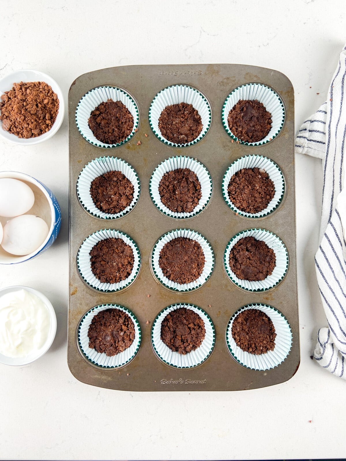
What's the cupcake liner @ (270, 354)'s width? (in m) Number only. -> 0.072
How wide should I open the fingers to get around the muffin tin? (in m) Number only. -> 0.254
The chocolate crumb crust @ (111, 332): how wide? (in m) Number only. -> 0.053
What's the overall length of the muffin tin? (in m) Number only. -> 0.366
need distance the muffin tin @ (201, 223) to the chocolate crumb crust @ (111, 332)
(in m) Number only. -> 0.162
